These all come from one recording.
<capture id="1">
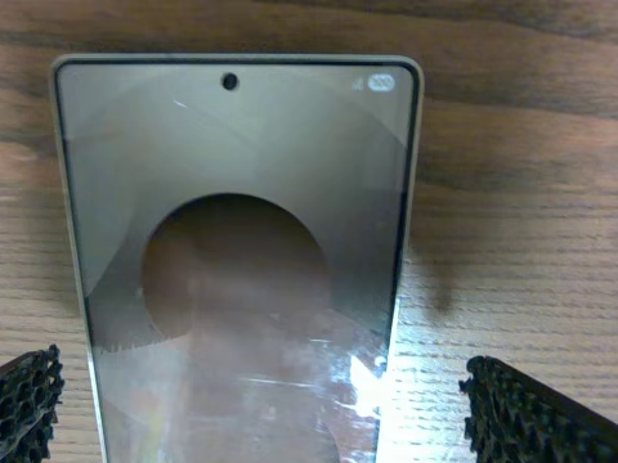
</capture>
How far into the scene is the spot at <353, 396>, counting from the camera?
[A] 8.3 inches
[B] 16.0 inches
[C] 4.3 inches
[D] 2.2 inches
C
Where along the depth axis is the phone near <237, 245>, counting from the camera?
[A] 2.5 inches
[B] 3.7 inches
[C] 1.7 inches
B
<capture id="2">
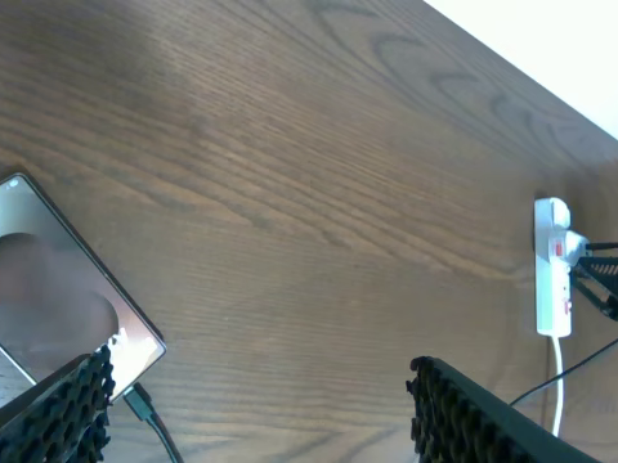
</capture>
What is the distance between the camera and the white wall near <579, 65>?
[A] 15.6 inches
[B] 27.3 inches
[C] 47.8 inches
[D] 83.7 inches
B
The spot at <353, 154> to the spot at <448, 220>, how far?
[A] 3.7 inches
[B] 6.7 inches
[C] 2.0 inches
B
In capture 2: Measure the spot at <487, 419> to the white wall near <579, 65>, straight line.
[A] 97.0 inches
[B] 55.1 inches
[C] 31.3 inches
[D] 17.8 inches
C
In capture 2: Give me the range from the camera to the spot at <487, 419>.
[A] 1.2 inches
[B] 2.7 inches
B
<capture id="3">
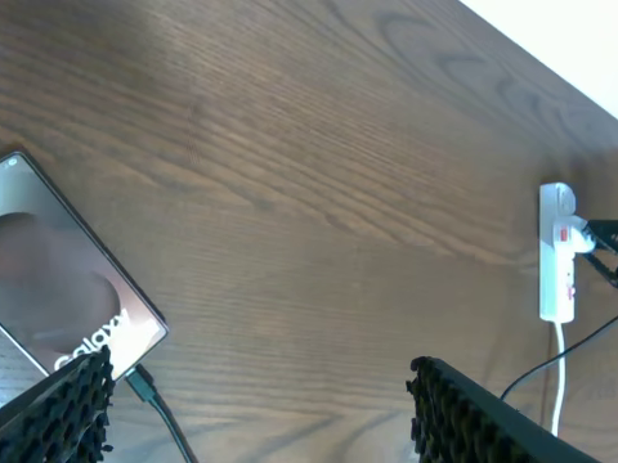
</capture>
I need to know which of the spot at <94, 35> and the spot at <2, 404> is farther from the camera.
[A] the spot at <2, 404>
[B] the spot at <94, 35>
B
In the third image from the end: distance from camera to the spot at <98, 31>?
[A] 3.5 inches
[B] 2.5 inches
A
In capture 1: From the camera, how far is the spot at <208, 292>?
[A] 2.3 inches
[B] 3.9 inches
B
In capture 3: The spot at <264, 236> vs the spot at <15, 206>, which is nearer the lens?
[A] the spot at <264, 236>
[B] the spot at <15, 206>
B
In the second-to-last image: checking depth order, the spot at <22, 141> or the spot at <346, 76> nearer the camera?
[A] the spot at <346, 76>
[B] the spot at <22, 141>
B
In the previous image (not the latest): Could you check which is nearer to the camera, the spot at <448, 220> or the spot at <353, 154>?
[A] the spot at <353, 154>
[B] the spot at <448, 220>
A
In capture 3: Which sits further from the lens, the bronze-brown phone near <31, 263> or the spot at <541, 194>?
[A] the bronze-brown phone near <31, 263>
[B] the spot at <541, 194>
B
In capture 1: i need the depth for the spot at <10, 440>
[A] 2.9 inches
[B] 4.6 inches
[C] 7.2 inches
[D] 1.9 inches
A
